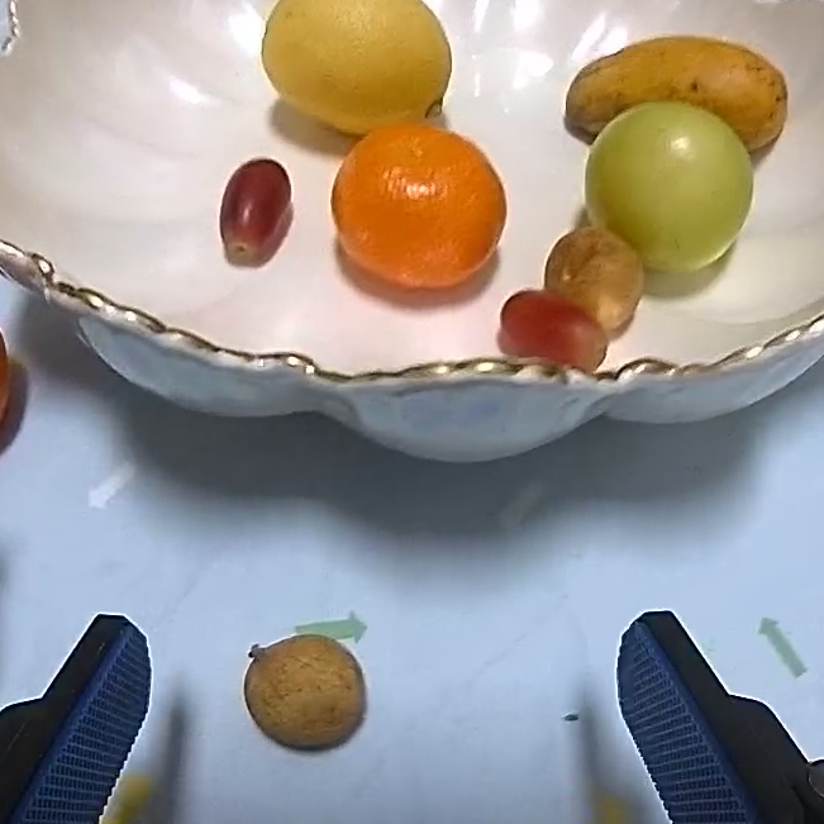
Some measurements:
Someone mistakenly called the smaller of these two the bigger one. Which did they call bigger, the orange @ <417, 203> or the small brown fruit @ <304, 689>?
[A] the orange [B] the small brown fruit
[B] the small brown fruit
In a smallest-to-largest lineup, would putting the small brown fruit @ <304, 689> before the orange @ <417, 203> be a mistake?
[A] yes [B] no
[B] no
Suppose a toy car drives from the white scalloped bowl @ <106, 128> straight to the photo's right side. Does it have to cross the middle of the photo?
[A] no [B] yes
[B] yes
